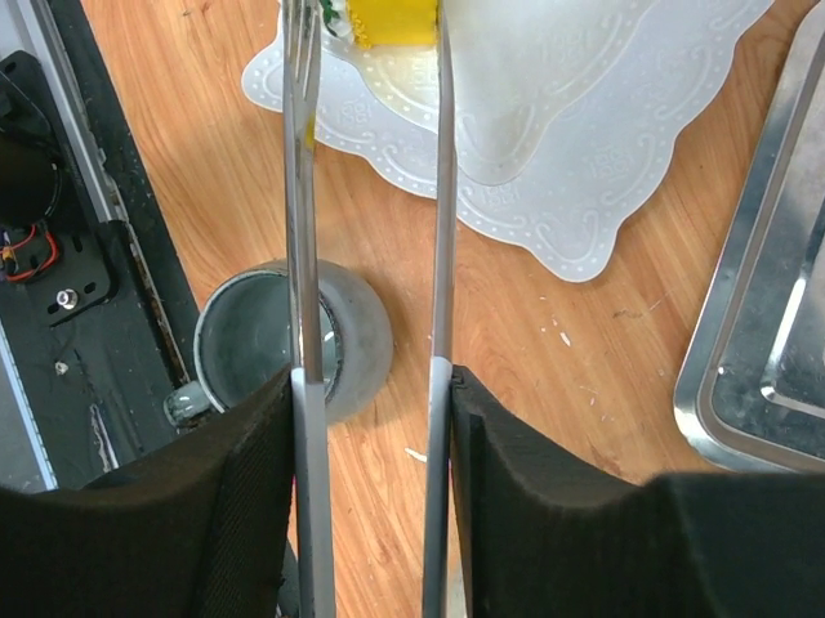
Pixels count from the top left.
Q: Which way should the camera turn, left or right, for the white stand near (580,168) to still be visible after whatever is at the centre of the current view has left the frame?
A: right
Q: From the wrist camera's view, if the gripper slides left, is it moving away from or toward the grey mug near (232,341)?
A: toward
